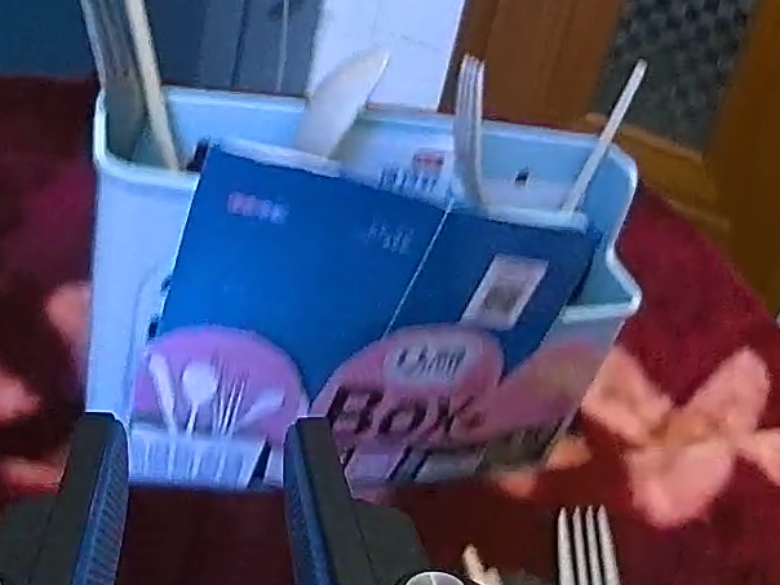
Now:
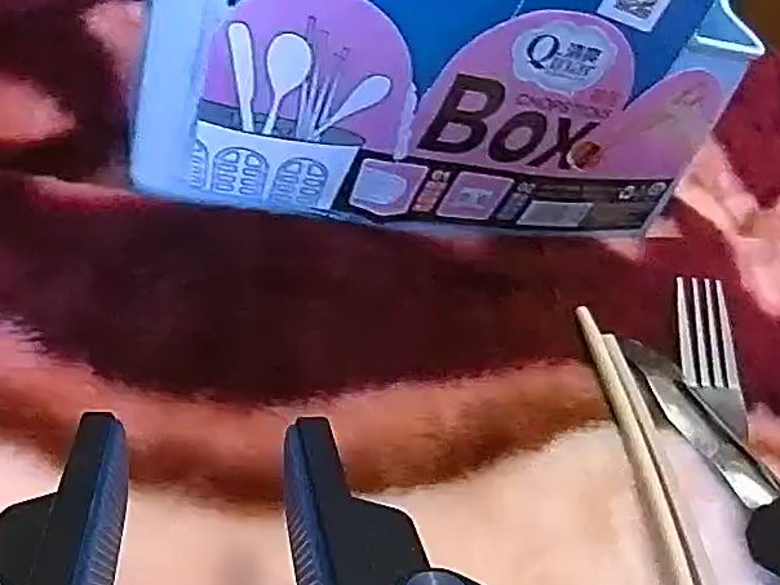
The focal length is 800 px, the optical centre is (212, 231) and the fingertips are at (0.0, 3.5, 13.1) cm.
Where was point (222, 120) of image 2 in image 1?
[152, 425]
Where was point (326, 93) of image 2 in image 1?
[232, 404]
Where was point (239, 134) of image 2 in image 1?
[167, 435]
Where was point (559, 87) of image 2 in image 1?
[432, 382]
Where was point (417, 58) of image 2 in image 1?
[305, 373]
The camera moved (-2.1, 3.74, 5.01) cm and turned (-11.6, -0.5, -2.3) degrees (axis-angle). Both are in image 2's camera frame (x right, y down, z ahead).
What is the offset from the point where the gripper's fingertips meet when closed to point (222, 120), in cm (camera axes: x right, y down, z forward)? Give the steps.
Match in image 1: (152, 425)
Lens distortion: small
Corrected for the turn = (152, 425) rotated by (11.6, 0.5, 2.3) degrees = (156, 257)
Disparity in y = 257 - 120 = 137 px
Pixels from centre = 257 - 231 = 26 px
Depth = (focal length × move down - pixels from centre × move ahead) / disparity = (800 × 3.74 - 26 × 5.01) / 137 = (2992 - 130.26) / 137 = 2861.74 / 137 = 20.9 cm
Right of the camera = (x - centre x) × depth / focal length = (222 - 212) × 20.9 / 800 = 0.3 cm
Down from the camera = (y - centre y) × depth / focal length = (120 - 231) × 20.9 / 800 = -2.9 cm
Offset = (right, down, depth) - fingertips = (0.3, -2.9, 20.9) - (0.0, 3.5, 13.1) = (0.3, -6.4, 7.8) cm
If I closed now, would that point be between the fingertips? no
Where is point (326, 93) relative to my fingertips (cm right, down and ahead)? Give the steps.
Match in image 1: (232, 404)
Lens distortion: small
Corrected for the turn = (232, 404) rotated by (11.6, 0.5, 2.3) degrees = (235, 240)
Disparity in y = 240 - 93 = 147 px
Pixels from centre = 240 - 231 = 9 px
Depth = (focal length × move down - pixels from centre × move ahead) / disparity = (800 × 3.74 - 9 × 5.01) / 147 = (2992 - 45.09) / 147 = 2946.91 / 147 = 20.0 cm
Right of the camera = (x - centre x) × depth / focal length = (326 - 212) × 20.0 / 800 = 2.9 cm
Down from the camera = (y - centre y) × depth / focal length = (93 - 231) × 20.0 / 800 = -3.5 cm
Offset = (right, down, depth) - fingertips = (2.9, -3.5, 20.0) - (0.0, 3.5, 13.1) = (2.9, -7.0, 6.9) cm
If I closed now, would that point be between the fingertips? no
